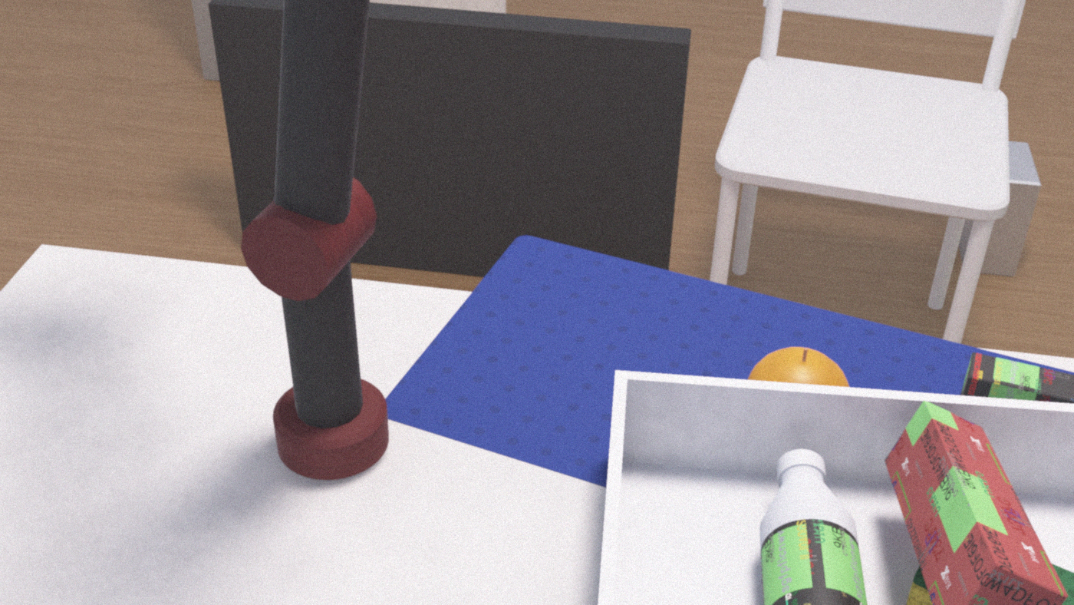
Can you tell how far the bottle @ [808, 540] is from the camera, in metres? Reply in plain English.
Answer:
Looks like 0.704 meters.
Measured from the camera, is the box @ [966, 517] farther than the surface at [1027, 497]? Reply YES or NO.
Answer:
NO
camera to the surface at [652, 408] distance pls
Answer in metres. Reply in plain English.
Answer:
About 0.804 meters.
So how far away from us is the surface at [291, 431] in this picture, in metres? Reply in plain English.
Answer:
Approximately 0.807 meters.
